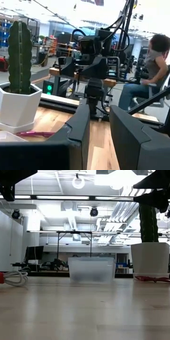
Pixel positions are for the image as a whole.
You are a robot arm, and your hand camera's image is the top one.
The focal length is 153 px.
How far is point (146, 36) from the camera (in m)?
4.682
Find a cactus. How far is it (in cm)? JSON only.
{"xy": [20, 56], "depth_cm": 47.7}
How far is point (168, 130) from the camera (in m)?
0.671
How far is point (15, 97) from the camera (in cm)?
46.9
